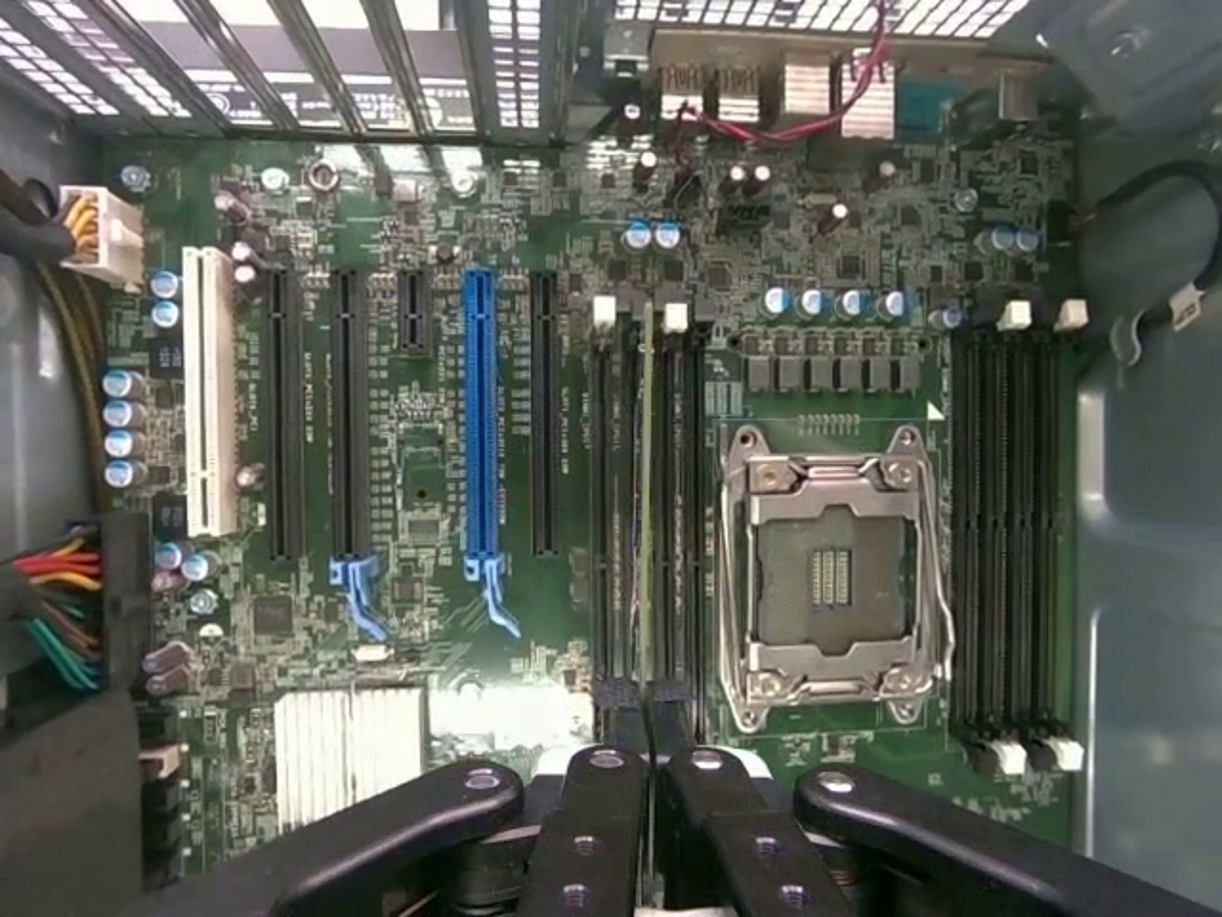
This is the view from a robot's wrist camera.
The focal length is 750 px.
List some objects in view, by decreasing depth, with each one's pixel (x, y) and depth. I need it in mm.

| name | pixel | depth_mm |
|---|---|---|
| green computer motherboard | [802, 298] | 245 |
| black cable | [1119, 195] | 236 |
| silver heatsink | [335, 749] | 233 |
| white power connector | [117, 258] | 217 |
| colorful wire bundle | [79, 216] | 204 |
| colorful wire bundle | [62, 612] | 202 |
| red cable | [29, 566] | 189 |

